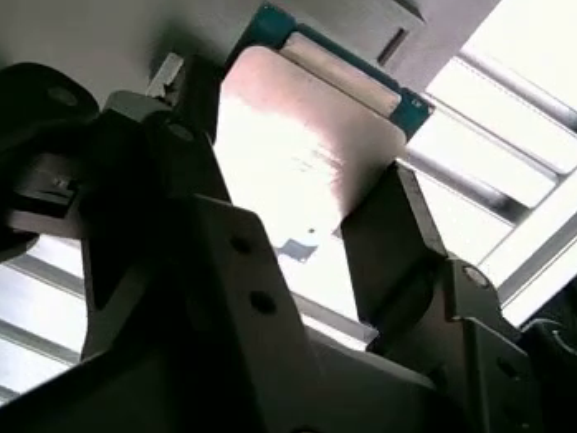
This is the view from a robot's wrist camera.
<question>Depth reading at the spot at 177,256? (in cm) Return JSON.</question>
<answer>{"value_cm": 8.3}</answer>
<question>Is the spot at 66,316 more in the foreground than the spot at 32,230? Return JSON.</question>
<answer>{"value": false}</answer>
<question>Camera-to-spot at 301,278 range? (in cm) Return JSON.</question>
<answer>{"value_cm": 26.6}</answer>
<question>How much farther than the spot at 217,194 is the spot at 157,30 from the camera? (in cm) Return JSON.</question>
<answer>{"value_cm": 9.9}</answer>
